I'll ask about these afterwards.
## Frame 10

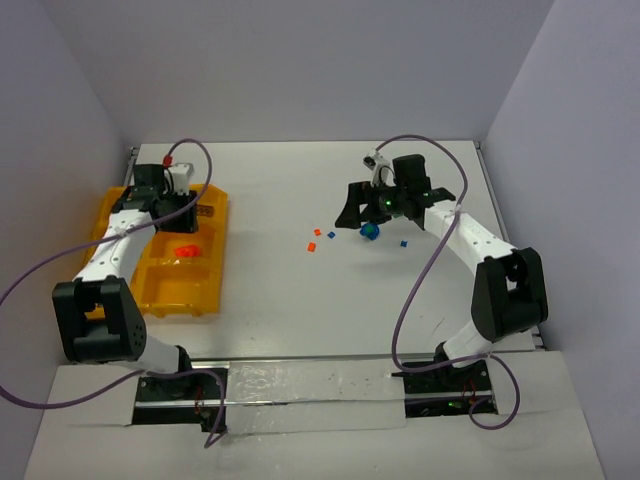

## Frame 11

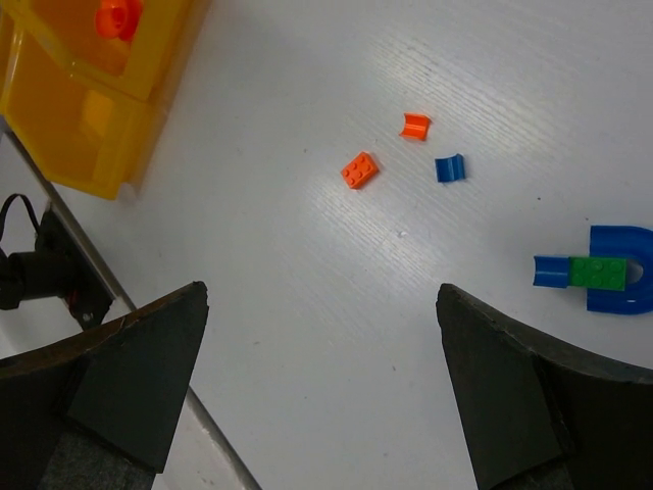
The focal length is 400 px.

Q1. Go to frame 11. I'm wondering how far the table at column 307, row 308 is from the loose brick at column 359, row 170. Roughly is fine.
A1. About 122 mm.

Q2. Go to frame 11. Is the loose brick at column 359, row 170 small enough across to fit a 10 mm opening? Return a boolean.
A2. False

